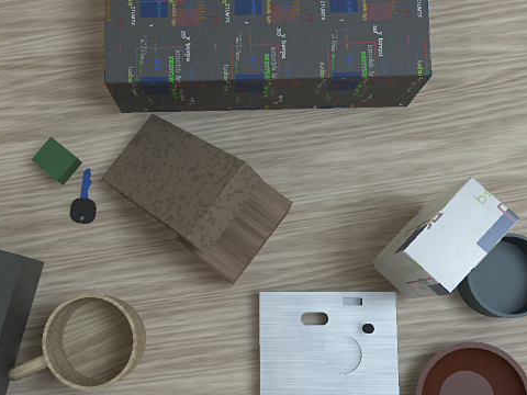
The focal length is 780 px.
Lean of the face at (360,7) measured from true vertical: 90 degrees
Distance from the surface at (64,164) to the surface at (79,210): 4.3 cm
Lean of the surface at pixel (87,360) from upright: 90 degrees
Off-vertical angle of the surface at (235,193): 41 degrees
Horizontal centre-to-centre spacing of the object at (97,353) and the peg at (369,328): 21.9 cm
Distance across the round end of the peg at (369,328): 0.8 cm
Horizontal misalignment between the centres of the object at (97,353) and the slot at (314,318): 17.7 cm
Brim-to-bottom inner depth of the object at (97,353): 5.8 cm
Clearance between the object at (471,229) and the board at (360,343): 0.5 cm
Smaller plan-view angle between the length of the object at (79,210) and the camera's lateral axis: 84 degrees
